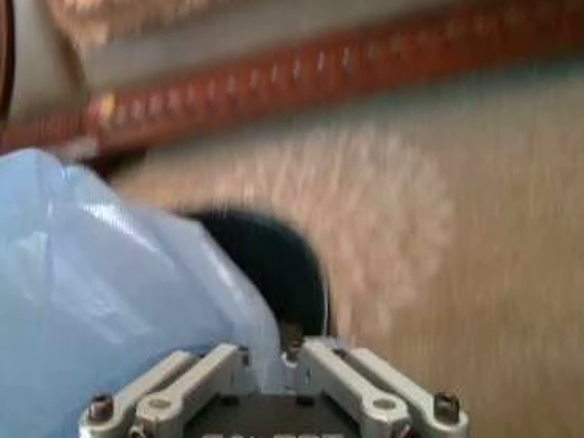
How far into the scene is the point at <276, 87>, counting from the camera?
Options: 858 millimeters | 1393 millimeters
858 millimeters
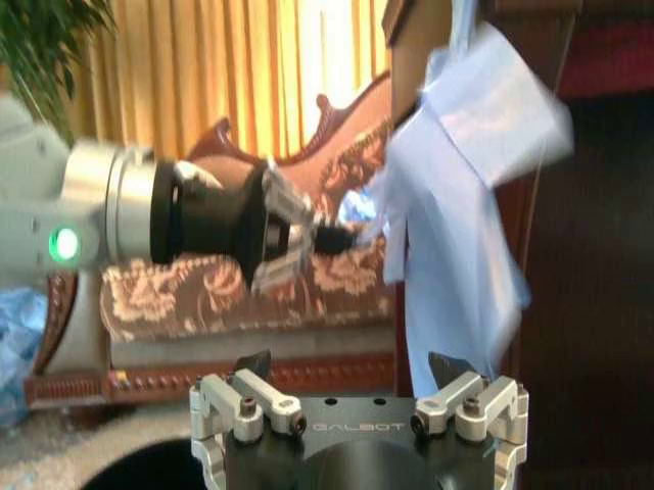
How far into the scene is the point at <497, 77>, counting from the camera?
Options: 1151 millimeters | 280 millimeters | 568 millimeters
280 millimeters
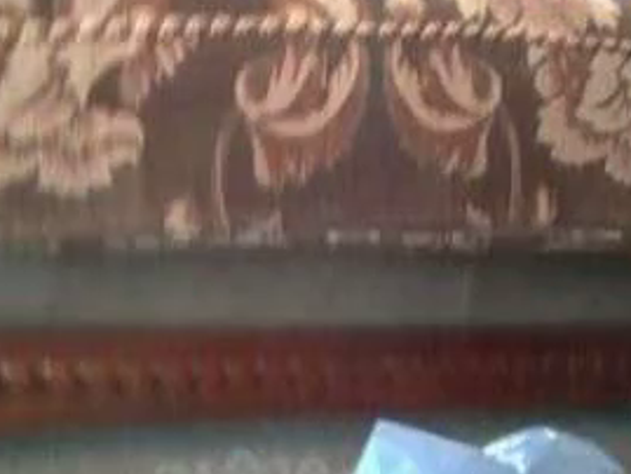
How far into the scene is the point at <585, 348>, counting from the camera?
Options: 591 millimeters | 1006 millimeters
1006 millimeters
